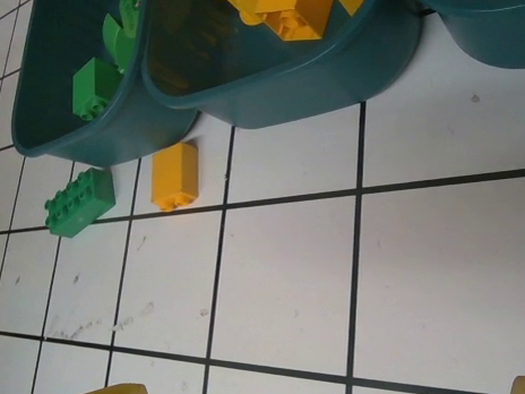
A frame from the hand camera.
Which direction would be a mistaken instruction for sliding from the green brick at (85, 199) over to the yellow brick at (173, 163) in this image, left or right?
left
If the camera rolled a full turn around its lens axis, which side of the image would the yellow brick at (173, 163) be on, left or right?
left
